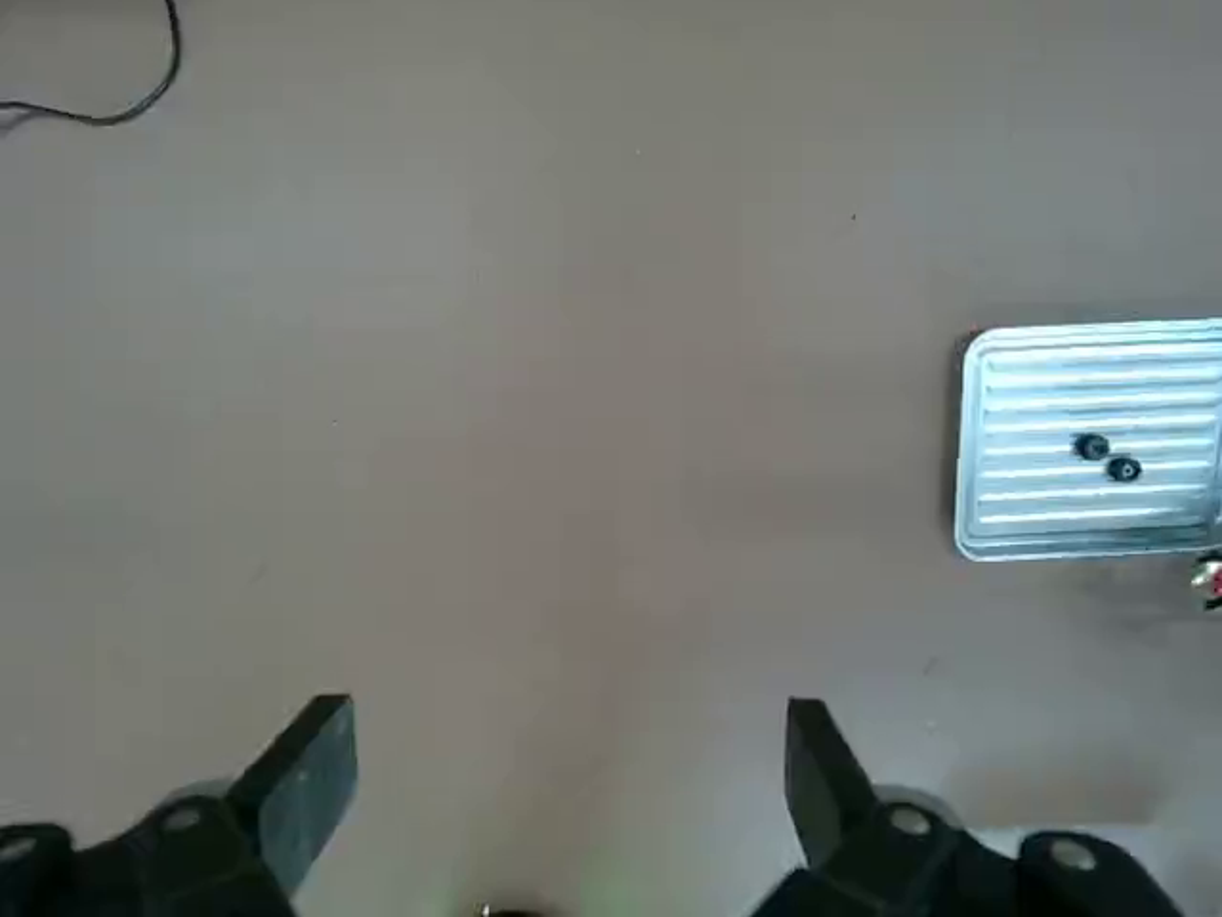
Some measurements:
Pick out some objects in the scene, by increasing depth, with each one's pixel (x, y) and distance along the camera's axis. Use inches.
- small black nut: [1089, 446], 24.2 in
- small black nut: [1121, 469], 24.3 in
- silver metal tray: [1077, 440], 24.5 in

